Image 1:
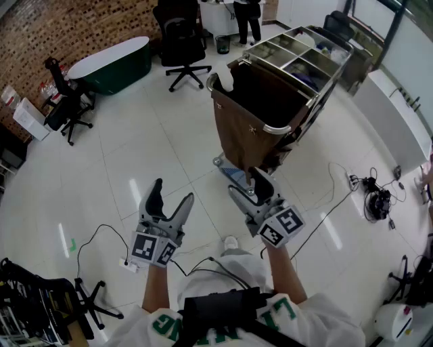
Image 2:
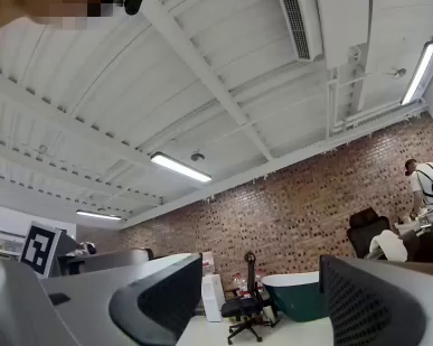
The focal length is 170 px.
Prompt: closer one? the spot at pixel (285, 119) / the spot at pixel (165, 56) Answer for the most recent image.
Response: the spot at pixel (165, 56)

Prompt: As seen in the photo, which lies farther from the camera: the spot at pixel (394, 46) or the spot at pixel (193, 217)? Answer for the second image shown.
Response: the spot at pixel (193, 217)

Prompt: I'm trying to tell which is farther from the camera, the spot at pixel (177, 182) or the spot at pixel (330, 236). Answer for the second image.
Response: the spot at pixel (177, 182)

